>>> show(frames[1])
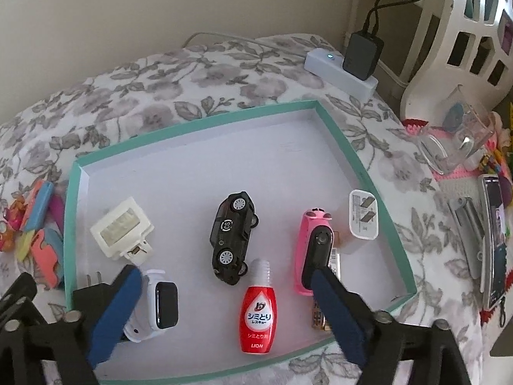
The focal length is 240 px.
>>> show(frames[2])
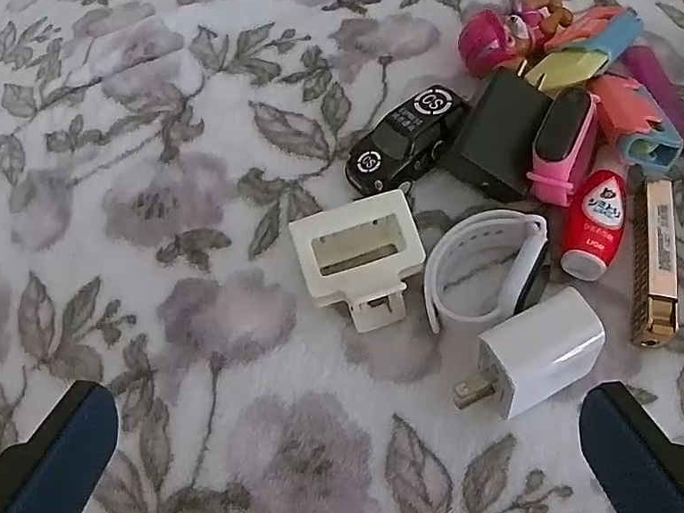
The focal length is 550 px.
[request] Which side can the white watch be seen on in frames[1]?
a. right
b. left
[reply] b
